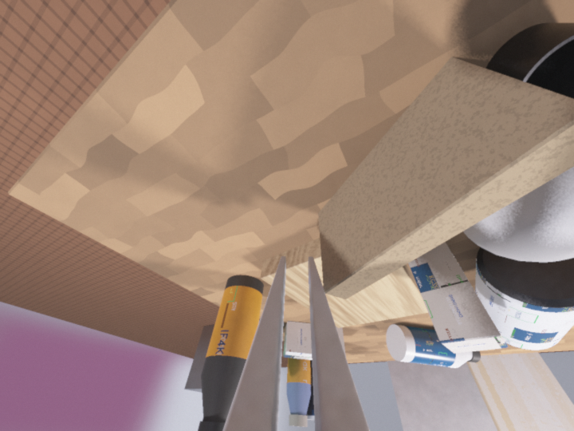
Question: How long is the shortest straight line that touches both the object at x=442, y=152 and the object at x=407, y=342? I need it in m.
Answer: about 0.269 meters

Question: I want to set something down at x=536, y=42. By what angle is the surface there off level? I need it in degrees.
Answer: about 89 deg

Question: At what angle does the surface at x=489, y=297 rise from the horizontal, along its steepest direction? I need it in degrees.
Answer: about 72 deg

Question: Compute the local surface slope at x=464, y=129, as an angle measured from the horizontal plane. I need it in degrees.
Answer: about 90 deg

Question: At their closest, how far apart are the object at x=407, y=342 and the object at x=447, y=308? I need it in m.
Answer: about 0.173 meters

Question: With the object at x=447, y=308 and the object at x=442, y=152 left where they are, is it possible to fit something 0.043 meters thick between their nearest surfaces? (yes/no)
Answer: yes

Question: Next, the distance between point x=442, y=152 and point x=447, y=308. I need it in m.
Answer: about 0.135 meters

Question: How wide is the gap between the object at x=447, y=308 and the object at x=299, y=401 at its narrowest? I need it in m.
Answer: about 0.282 meters

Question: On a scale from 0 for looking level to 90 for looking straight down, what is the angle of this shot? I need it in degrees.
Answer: about 45 deg

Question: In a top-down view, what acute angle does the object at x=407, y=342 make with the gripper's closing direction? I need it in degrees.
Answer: about 14 deg

